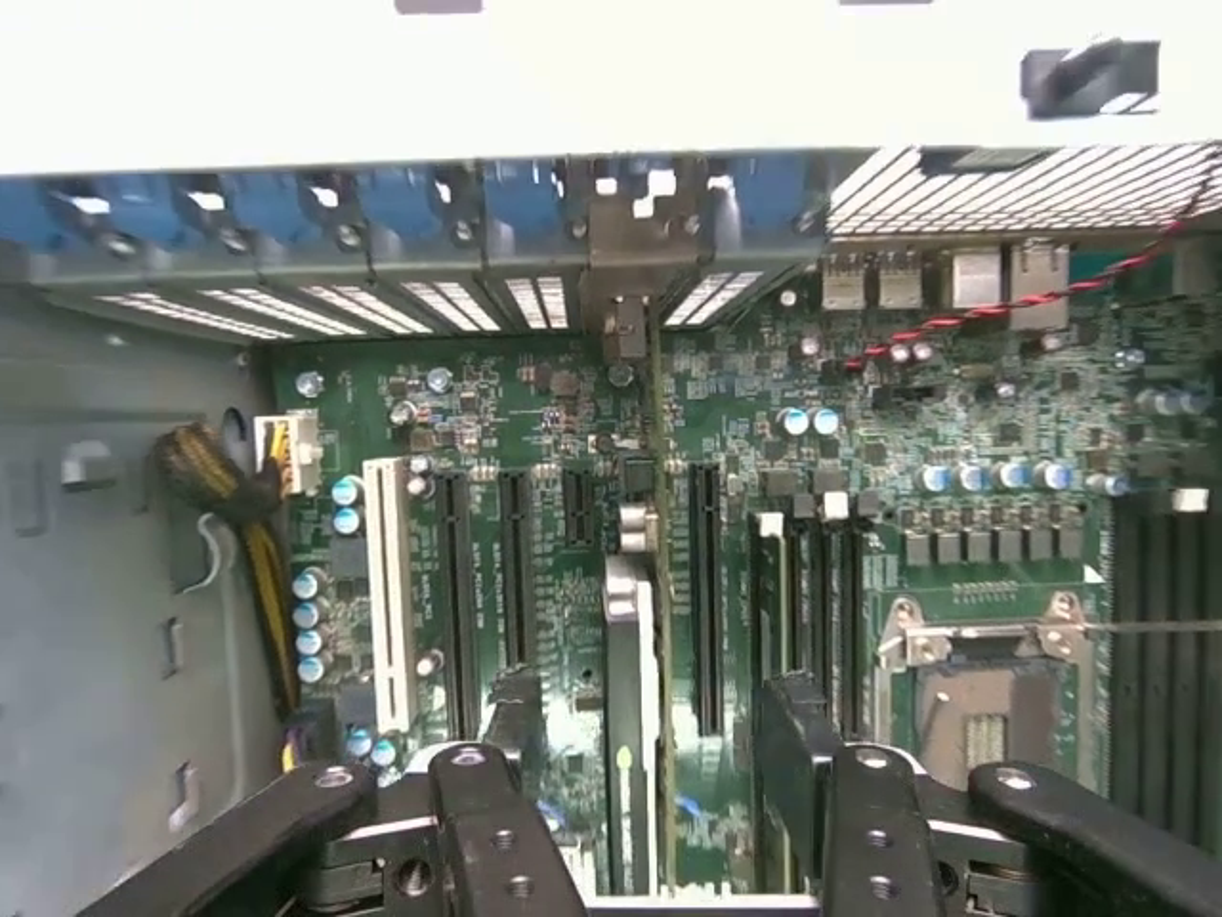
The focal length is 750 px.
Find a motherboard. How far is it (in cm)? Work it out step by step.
Position in the image: (718, 514)
Opposite edges: (294, 621), (1113, 556)
Apparent size = √((1113 - 294)² + (621 - 556)²) = 822 px
Physical size ≈ 27.2 cm
Depth = focal length · physical size / apparent size = 750 · 27.2 / 822 = 24.8 cm
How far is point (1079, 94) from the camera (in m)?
0.095
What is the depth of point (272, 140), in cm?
9.2
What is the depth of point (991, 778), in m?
0.097
